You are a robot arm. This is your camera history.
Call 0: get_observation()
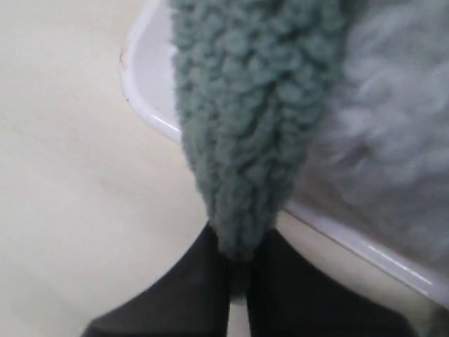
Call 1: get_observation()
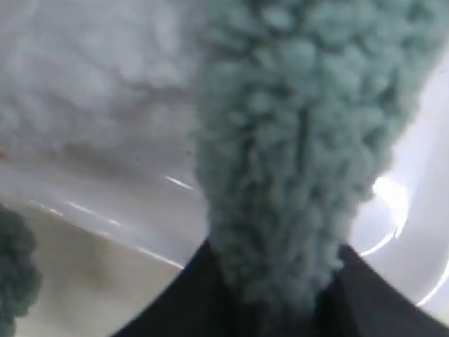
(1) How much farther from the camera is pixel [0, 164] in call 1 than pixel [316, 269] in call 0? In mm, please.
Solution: 69
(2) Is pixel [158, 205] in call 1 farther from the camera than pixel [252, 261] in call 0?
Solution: Yep
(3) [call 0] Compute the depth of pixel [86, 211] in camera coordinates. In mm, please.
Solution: 160
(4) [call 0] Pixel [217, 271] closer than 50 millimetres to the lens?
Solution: Nope
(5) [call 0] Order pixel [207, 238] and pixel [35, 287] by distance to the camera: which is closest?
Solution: pixel [207, 238]
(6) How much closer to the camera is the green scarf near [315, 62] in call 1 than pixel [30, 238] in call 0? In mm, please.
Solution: 103
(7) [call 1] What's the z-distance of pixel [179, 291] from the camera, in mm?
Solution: 87
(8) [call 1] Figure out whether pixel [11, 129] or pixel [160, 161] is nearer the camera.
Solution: pixel [11, 129]
